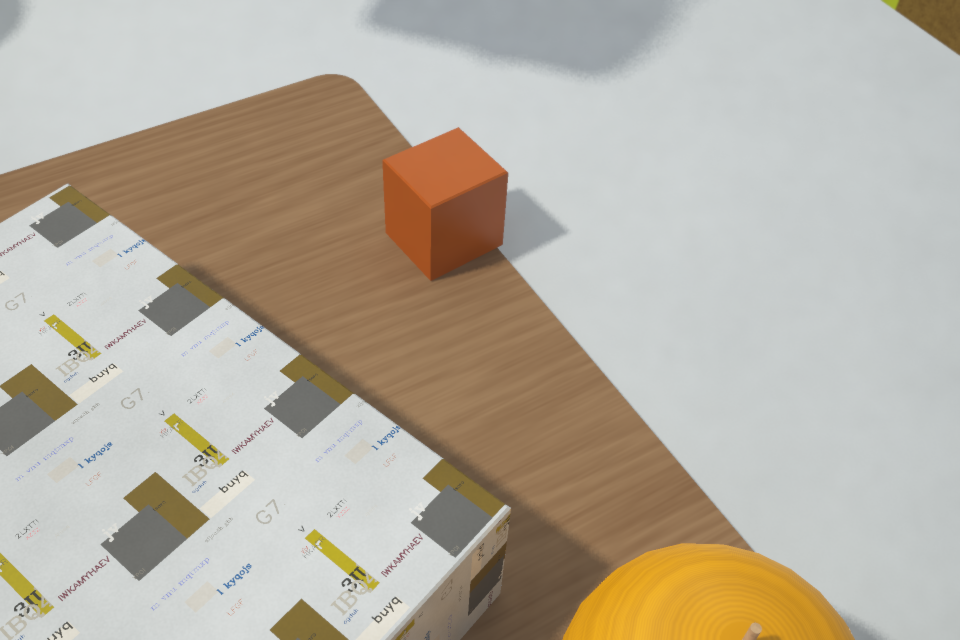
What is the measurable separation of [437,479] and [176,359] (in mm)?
89

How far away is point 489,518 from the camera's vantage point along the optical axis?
0.883 feet

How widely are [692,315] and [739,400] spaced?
0.04m

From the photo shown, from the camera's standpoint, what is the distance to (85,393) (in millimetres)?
290

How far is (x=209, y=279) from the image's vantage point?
1.297 feet

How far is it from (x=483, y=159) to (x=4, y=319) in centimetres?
18.0

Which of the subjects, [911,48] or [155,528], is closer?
[155,528]

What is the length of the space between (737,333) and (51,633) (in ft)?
0.87

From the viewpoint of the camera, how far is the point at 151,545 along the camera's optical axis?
10.23 inches

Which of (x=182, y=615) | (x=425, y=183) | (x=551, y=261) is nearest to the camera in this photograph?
(x=182, y=615)

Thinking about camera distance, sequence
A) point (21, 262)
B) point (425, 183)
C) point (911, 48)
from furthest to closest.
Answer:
point (911, 48), point (425, 183), point (21, 262)

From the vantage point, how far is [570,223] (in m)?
0.43

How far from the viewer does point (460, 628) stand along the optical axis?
296mm

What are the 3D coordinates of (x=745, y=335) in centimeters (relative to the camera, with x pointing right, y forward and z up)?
(10.5, 39.1, -0.6)

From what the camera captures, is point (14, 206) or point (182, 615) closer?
point (182, 615)

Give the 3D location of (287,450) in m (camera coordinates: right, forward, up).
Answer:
(-0.054, 0.280, -0.037)

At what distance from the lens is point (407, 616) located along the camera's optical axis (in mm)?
250

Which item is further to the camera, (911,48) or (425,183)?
(911,48)

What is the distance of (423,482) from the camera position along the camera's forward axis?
0.28 meters

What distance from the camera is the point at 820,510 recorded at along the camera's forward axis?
0.34 meters

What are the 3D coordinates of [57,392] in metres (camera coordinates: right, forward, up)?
(-0.124, 0.290, -0.021)

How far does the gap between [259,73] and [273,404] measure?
9.87 inches

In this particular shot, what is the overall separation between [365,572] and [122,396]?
93mm
